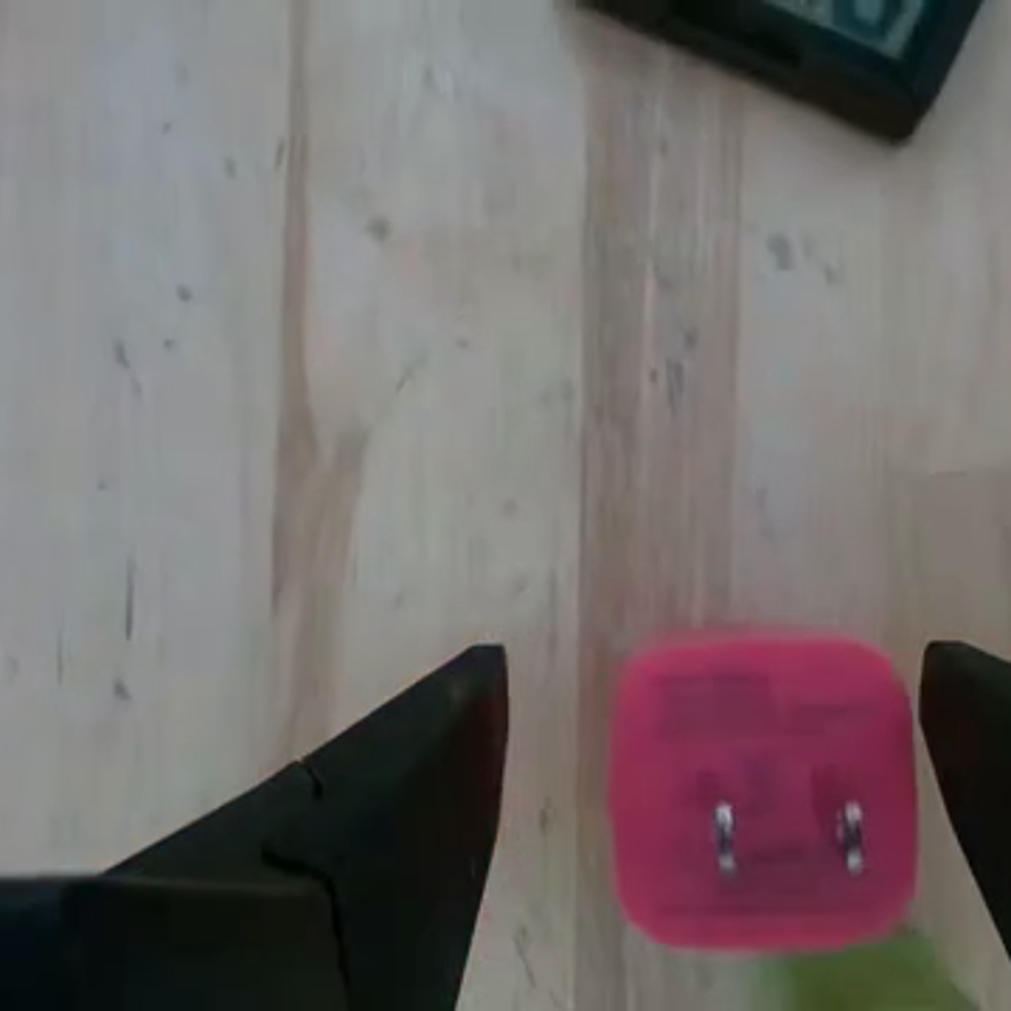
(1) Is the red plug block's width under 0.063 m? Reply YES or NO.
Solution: YES
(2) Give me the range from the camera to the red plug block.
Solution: ~0.099 m
